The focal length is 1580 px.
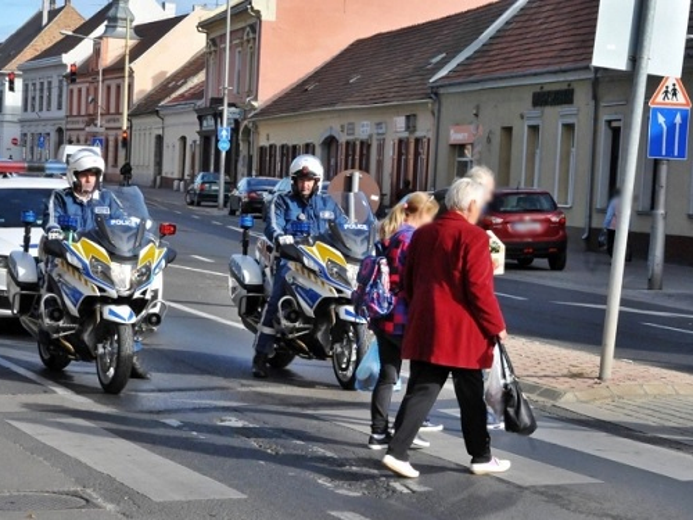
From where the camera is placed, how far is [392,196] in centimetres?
5594

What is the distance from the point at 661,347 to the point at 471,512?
1037cm

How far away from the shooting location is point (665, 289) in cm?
2870

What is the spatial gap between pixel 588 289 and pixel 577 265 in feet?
22.5

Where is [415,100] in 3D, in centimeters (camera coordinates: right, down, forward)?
(225, -523, 5204)

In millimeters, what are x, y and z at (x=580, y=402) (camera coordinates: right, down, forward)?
(1804, 1103, 12272)

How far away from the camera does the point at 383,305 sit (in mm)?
9903

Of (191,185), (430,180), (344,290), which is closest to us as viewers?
(344,290)

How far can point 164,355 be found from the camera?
47.8 feet

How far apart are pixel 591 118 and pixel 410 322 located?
1262 inches

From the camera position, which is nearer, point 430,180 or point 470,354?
point 470,354

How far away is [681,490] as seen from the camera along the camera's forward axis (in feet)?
29.2

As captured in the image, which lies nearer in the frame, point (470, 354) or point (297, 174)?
point (470, 354)

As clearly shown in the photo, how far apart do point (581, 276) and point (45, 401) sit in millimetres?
21590

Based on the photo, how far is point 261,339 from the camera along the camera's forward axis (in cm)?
1308

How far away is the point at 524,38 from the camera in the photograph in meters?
46.1

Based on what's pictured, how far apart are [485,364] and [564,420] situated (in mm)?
2941

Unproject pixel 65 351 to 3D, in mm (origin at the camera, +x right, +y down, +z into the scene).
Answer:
(-2210, 720, 12443)

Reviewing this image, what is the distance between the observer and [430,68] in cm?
5411

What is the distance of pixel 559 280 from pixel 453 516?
2289cm

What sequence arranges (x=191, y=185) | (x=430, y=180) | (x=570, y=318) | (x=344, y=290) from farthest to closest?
1. (x=191, y=185)
2. (x=430, y=180)
3. (x=570, y=318)
4. (x=344, y=290)

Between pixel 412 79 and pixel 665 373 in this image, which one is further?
pixel 412 79

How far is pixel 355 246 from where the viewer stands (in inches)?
492
